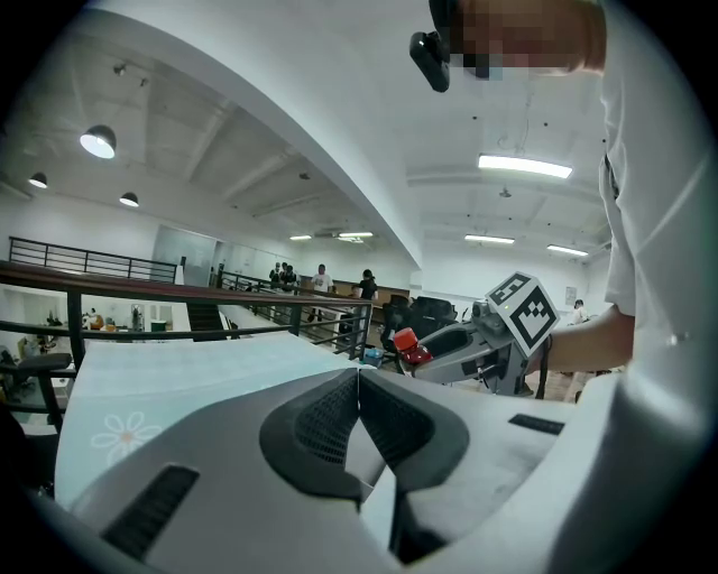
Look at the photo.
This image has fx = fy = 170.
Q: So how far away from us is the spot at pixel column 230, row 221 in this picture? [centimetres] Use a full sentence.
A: The spot at pixel column 230, row 221 appears at a camera distance of 516.7 centimetres.
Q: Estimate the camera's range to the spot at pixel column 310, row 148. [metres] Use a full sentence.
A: Measured from the camera, the spot at pixel column 310, row 148 is 1.129 metres away.
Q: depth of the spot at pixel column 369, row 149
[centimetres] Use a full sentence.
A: From where the picture was taken, the spot at pixel column 369, row 149 is about 176.1 centimetres away.
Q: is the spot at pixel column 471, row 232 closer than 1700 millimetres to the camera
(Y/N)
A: N
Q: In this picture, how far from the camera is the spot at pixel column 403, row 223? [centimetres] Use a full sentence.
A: The spot at pixel column 403, row 223 has a depth from the camera of 312.3 centimetres.
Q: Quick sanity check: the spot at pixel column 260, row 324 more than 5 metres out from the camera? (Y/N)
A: N
